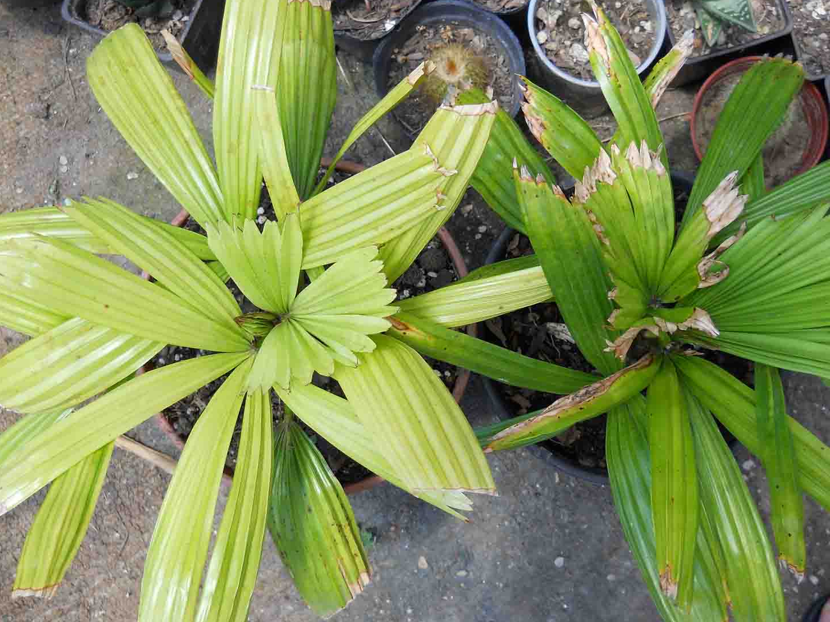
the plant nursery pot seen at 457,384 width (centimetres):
21.1
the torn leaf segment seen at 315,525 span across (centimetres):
4.3
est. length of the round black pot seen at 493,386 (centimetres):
18.9
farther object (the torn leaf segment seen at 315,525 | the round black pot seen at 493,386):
round black pot
